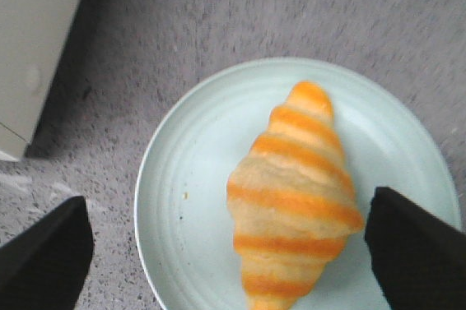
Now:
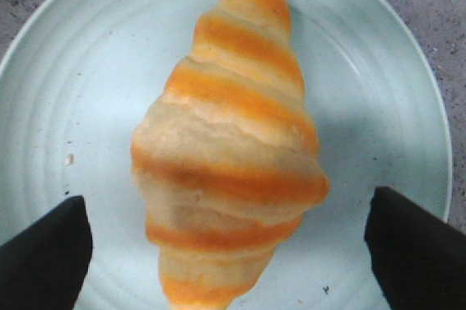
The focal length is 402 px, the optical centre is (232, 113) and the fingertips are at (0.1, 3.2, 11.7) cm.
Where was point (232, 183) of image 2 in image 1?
[293, 203]
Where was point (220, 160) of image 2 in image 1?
[286, 188]
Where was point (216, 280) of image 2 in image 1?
[283, 275]
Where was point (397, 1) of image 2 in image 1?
[413, 107]
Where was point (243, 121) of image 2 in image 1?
[301, 167]
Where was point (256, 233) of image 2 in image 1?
[310, 243]
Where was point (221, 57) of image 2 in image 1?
[287, 129]
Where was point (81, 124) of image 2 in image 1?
[193, 173]
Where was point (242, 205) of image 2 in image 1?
[300, 219]
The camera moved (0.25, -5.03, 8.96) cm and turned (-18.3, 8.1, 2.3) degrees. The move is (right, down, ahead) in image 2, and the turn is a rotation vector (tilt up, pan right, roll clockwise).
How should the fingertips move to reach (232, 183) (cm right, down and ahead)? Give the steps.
Same point in image 1: (293, 203)
Lens distortion: small
Without the rotation = (293, 203) rotated by (18.3, -8.1, -2.3) degrees = (236, 71)
Disparity in y = 71 - 183 = -112 px
Pixels from centre = 71 - 113 = -42 px
Depth = (focal length · move down - pixels from centre · move ahead) / disparity = (402 · (-5.03) - (-42) · 8.96) / (-112) = (-2022.06 - (-376.32)) / (-112) = -1645.74 / (-112) = 14.7 cm
Right of the camera = (x - centre x) · depth / focal length = (232 - 232) · 14.7 / 402 = 0.0 cm
Down from the camera = (y - centre y) · depth / focal length = (183 - 113) · 14.7 / 402 = 2.6 cm
Offset = (right, down, depth) - fingertips = (0.0, 2.6, 14.7) - (0.1, 3.2, 11.7) = (-0.1, -0.6, 3.0) cm
Between the fingers? no
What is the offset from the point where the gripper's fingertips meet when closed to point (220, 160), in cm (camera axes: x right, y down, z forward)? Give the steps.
Same point in image 1: (286, 188)
Lens distortion: small
Without the rotation = (286, 188) rotated by (18.3, -8.1, -2.3) degrees = (229, 57)
Disparity in y = 57 - 160 = -103 px
Pixels from centre = 57 - 113 = -56 px
Depth = (focal length · move down - pixels from centre · move ahead) / disparity = (402 · (-5.03) - (-56) · 8.96) / (-103) = (-2022.06 - (-501.76)) / (-103) = -1520.3 / (-103) = 14.8 cm
Right of the camera = (x - centre x) · depth / focal length = (220 - 232) · 14.8 / 402 = -0.4 cm
Down from the camera = (y - centre y) · depth / focal length = (160 - 113) · 14.8 / 402 = 1.7 cm
Offset = (right, down, depth) - fingertips = (-0.4, 1.7, 14.8) - (0.1, 3.2, 11.7) = (-0.5, -1.5, 3.1) cm
Between the fingers? no
